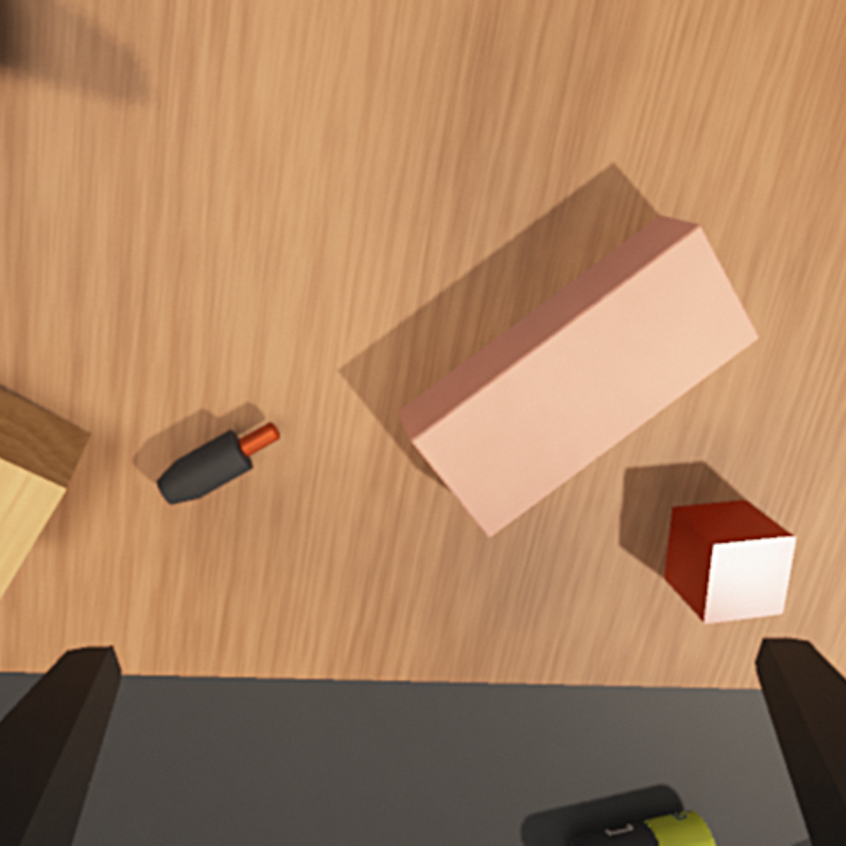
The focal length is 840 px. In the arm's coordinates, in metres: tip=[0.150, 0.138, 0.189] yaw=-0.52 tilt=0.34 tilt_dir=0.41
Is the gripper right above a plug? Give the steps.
Plug: at (214, 464)
Going straight down, the gripper lands at: (348, 408)
Offset right in the picture ≈ -0.037 m
Offset up in the picture ≈ -0.008 m
Picture right, in the arm's axes = (cos(yaw), sin(yaw)) = (cos(-0.52), sin(-0.52)) = (0.868, -0.497)
Picture up, in the arm's axes = (-sin(yaw), cos(yaw)) = (0.497, 0.868)
Move = offset right × picture right + offset up × picture up = -0.037 × (0.868, -0.497) + (-0.008) × (0.497, 0.868) = (-0.036, 0.011) m
New position = tip + move = (0.150, 0.138) + (-0.036, 0.011) = (0.114, 0.149) m
Length of the move = √((-0.036)² + 0.011²) = 0.038 m
Lined up (within 0.02 m)? 0.038 ≥ 0.02, so no
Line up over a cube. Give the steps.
Cube: at (728, 561)
Going straight down, the gripper lands at: (348, 408)
Offset right in the picture ≈ 0.108 m
Offset up in the picture ≈ -0.049 m
Picture right, in the arm's axes = (cos(yaw), sin(yaw)) = (cos(-0.52), sin(-0.52)) = (0.868, -0.497)
Picture up, in the arm's axes = (-sin(yaw), cos(yaw)) = (0.497, 0.868)
Move = offset right × picture right + offset up × picture up = 0.108 × (0.868, -0.497) + (-0.049) × (0.497, 0.868) = (0.069, -0.096) m
New position = tip + move = (0.150, 0.138) + (0.069, -0.096) = (0.219, 0.042) m
Length of the move = √(0.069² + (-0.096)²) = 0.118 m
Lined up already (within 0.02 m)? 0.118 ≥ 0.02, so no
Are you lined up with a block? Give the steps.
Block: at (580, 372)
Going straight down, the gripper lands at: (348, 408)
Offset right in the picture ≈ 0.059 m
Offset up in the picture ≈ 0.013 m
Picture right, in the arm's axes = (cos(yaw), sin(yaw)) = (cos(-0.52), sin(-0.52)) = (0.868, -0.497)
Picture up, in the arm's axes = (-sin(yaw), cos(yaw)) = (0.497, 0.868)
Move = offset right × picture right + offset up × picture up = 0.059 × (0.868, -0.497) + 0.013 × (0.497, 0.868) = (0.058, -0.018) m
New position = tip + move = (0.150, 0.138) + (0.058, -0.018) = (0.208, 0.120) m
Length of the move = √(0.058² + (-0.018)²) = 0.061 m
Lined up (within 0.02 m)? 0.061 ≥ 0.02, so no
